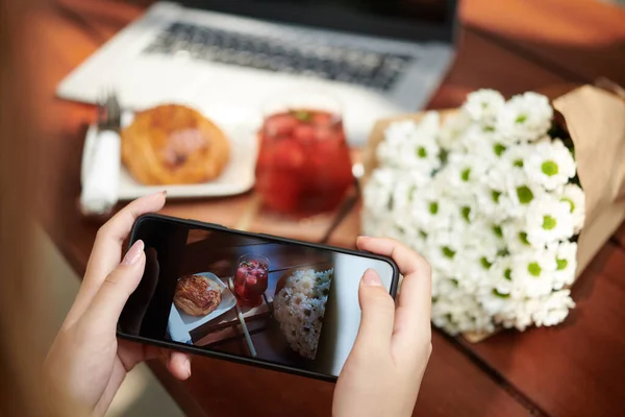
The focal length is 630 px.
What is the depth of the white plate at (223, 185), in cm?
78.2
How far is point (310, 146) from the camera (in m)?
0.730
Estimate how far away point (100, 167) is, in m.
0.733
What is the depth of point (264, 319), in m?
0.530
